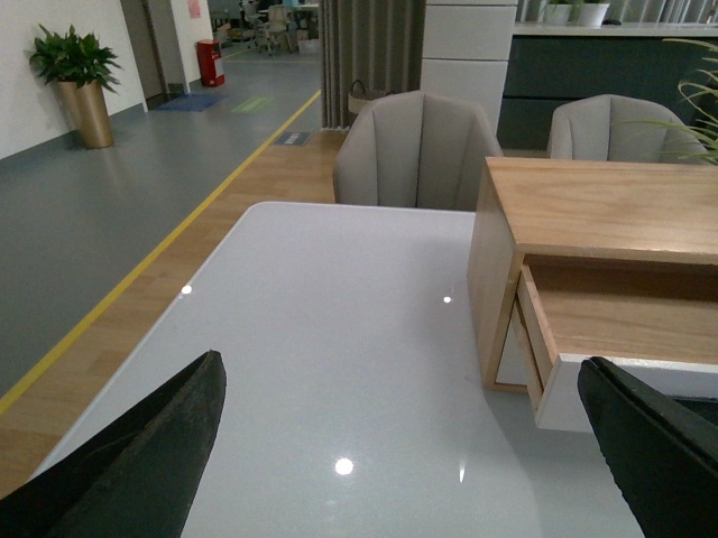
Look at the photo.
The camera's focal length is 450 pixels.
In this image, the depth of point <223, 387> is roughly 10 centimetres.
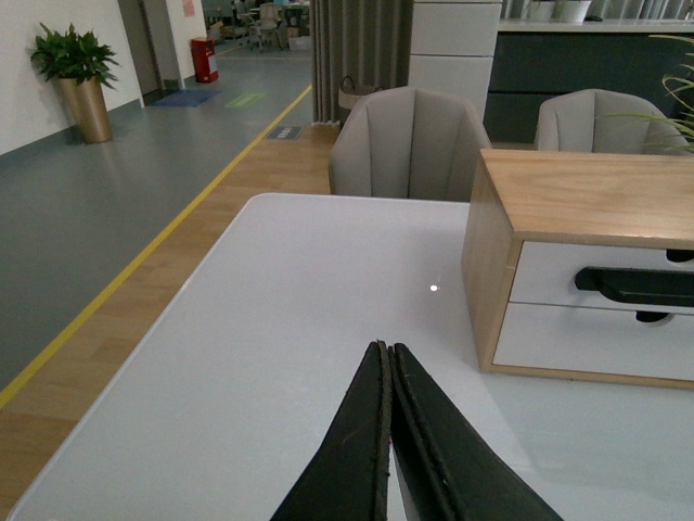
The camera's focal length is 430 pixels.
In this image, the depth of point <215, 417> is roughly 49 centimetres.
